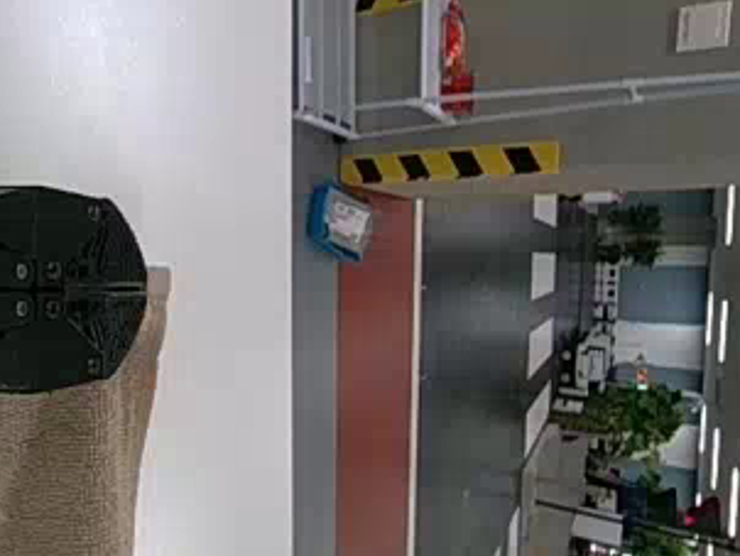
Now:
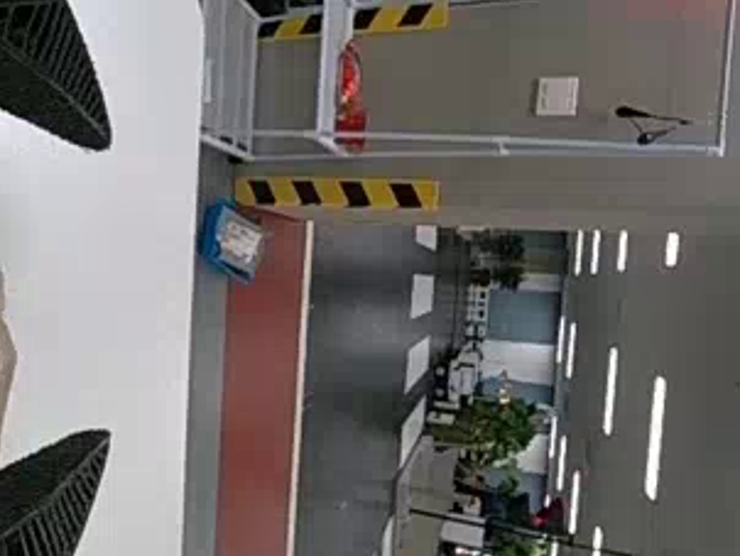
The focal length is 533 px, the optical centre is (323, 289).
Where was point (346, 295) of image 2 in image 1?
[460, 275]
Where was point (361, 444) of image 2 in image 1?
[481, 432]
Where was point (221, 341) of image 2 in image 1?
[333, 324]
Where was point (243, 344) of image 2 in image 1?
[355, 326]
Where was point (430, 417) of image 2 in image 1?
[556, 404]
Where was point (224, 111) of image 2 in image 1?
[325, 91]
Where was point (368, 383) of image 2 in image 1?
[487, 368]
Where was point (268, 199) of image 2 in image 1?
[374, 177]
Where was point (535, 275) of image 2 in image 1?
[675, 248]
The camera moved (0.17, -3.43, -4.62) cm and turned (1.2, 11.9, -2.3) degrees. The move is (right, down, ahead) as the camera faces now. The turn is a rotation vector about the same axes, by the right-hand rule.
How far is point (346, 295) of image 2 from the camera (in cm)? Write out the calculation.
Match in image 1: (460, 275)
Lens distortion: small
With the camera's turn undone = (460, 275) rotated by (-1.2, -11.9, 2.3) degrees = (347, 290)
Shift in y = 290 - 295 = -5 px, too small to triangulate
Estimated depth ≈ 383.5 cm
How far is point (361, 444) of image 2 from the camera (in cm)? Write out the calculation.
Match in image 1: (481, 432)
Lens distortion: small
With the camera's turn undone = (481, 432) rotated by (-1.2, -11.9, 2.3) degrees = (361, 442)
Shift in y = 442 - 444 = -2 px, too small to triangulate
Estimated depth ≈ 457.3 cm
